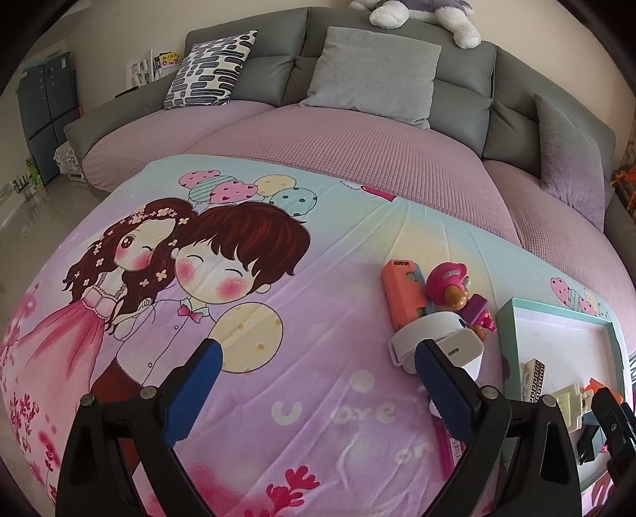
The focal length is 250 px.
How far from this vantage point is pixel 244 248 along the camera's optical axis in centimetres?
23.8

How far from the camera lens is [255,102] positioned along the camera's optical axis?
0.781m

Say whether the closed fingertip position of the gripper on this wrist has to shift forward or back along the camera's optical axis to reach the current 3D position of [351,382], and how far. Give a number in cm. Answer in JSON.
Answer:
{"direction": "forward", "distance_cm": 3.8}

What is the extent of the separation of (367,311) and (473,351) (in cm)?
9.7

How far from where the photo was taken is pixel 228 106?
2.295 ft

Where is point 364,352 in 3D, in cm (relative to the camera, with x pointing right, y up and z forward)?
(3.8, -6.2, 18.3)

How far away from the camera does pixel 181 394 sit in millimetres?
68

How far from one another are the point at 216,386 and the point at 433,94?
929mm

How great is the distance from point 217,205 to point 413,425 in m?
0.310

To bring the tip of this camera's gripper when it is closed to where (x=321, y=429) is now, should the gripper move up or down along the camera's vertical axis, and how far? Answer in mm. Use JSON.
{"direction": "down", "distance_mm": 73}

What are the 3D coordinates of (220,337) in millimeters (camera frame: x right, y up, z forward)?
(-79, -52, 185)

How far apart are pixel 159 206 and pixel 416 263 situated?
328 millimetres

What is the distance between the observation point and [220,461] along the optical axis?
0.122m

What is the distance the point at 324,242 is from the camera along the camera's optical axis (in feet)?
0.824

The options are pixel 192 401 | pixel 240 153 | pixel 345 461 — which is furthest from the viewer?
pixel 240 153

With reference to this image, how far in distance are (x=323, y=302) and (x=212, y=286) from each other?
103 mm

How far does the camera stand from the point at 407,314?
185 mm

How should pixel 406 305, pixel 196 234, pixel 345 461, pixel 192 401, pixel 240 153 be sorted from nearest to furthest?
pixel 192 401 < pixel 345 461 < pixel 406 305 < pixel 196 234 < pixel 240 153

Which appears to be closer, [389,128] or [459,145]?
[389,128]

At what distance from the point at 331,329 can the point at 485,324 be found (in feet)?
0.436

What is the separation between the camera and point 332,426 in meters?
0.147

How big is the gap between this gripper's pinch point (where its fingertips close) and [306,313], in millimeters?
71

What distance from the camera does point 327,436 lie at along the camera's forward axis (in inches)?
5.61

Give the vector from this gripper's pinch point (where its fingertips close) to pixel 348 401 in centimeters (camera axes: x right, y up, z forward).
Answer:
(2.3, -5.8, 2.9)

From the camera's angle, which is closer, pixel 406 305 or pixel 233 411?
pixel 233 411

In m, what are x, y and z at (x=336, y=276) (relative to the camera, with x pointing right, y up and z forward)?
(0.018, -0.002, 0.225)

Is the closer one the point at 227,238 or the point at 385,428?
the point at 385,428
